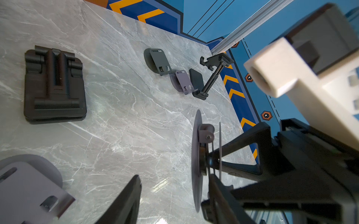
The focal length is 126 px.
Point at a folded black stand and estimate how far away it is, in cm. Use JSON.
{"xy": [54, 85], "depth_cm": 18.3}
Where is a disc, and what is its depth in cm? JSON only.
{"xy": [196, 164], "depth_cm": 10.5}
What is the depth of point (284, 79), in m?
0.08
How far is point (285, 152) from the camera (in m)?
0.12
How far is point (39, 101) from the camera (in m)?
0.17
